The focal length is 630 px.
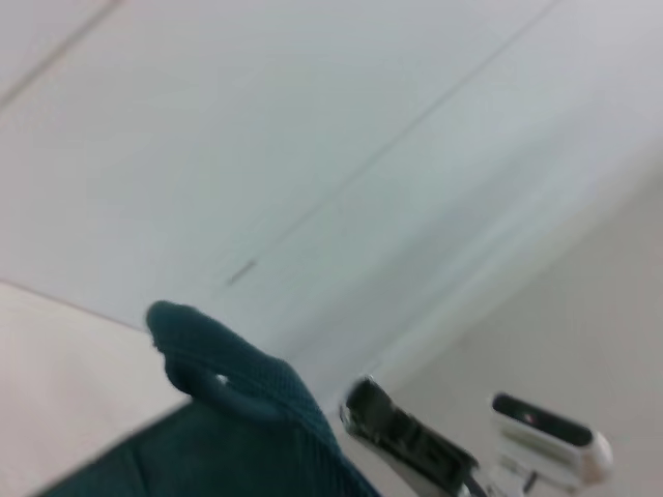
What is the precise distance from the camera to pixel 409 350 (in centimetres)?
146.1

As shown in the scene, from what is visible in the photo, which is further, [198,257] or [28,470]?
[198,257]

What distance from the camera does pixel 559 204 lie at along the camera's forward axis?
132.5 cm

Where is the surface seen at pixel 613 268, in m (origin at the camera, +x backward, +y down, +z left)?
(-1.643, 0.044, -0.745)

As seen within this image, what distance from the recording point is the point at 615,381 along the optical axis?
62.94 inches

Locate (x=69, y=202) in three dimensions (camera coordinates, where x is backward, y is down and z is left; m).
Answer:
(-0.512, -0.040, 0.205)

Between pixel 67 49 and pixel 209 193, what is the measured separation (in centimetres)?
21.7

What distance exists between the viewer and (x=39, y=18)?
38.8cm

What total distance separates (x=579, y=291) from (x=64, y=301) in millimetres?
1382

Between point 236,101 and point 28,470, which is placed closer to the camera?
point 28,470

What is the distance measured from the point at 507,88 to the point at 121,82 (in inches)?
20.54

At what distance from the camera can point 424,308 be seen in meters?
1.302

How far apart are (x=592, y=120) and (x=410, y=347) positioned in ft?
2.070

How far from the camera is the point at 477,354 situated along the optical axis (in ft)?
5.353

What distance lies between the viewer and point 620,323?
63.81 inches

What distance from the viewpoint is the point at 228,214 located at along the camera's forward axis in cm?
65.6

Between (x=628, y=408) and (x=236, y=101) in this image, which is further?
(x=628, y=408)

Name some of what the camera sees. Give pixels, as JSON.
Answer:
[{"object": "bag", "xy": [228, 413]}]
